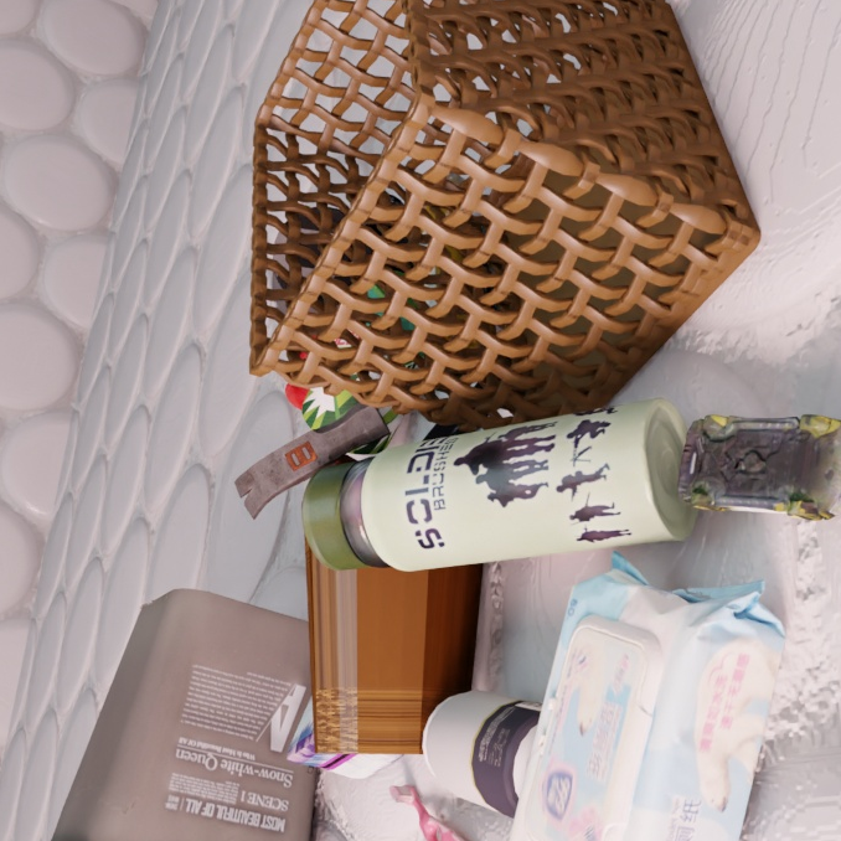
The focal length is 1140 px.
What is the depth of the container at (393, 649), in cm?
77.7
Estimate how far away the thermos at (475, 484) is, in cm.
65.2
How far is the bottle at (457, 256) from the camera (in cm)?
88.8
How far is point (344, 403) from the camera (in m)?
0.925
